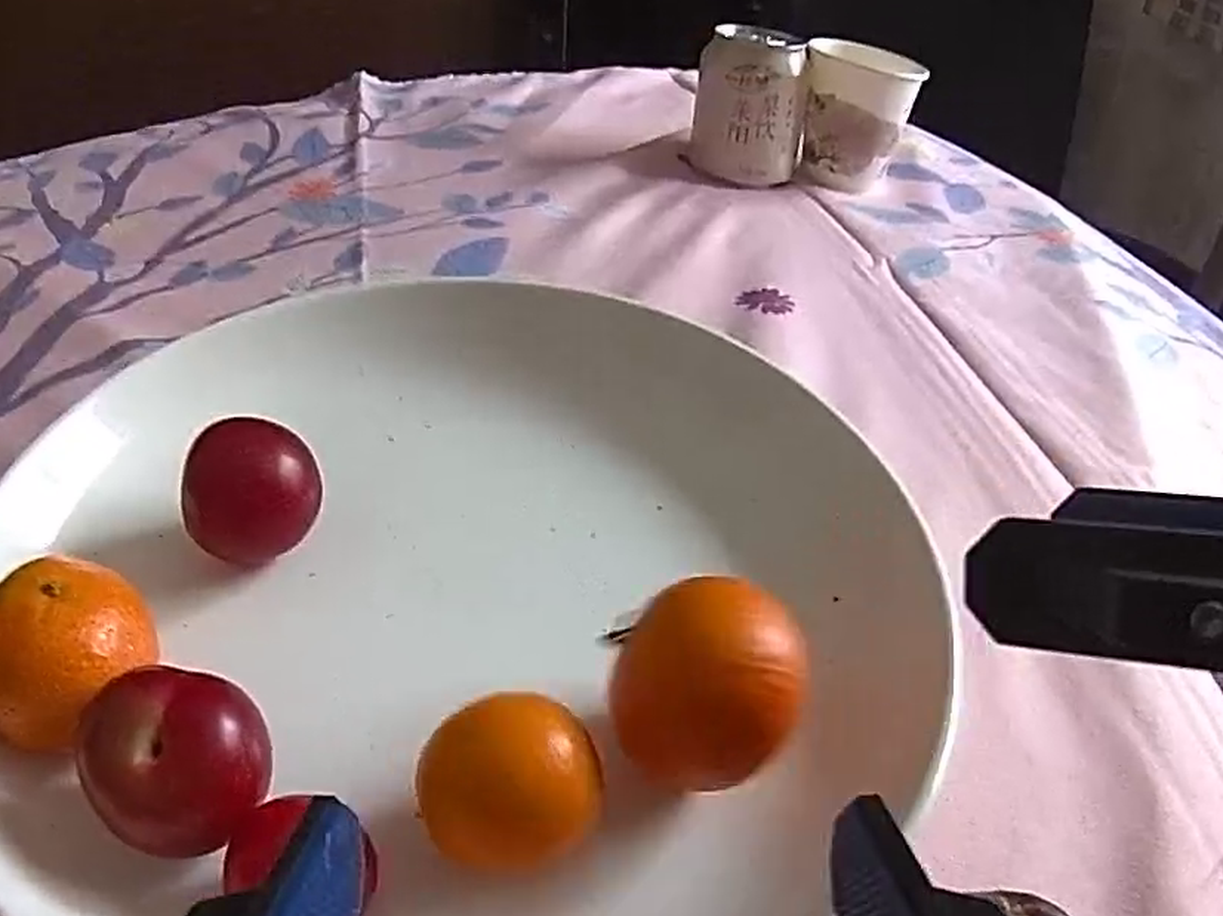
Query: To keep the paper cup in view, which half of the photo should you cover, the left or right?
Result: Left.
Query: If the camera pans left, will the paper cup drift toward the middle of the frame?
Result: No.
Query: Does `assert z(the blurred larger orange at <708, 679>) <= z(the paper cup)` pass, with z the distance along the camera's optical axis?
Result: Yes.
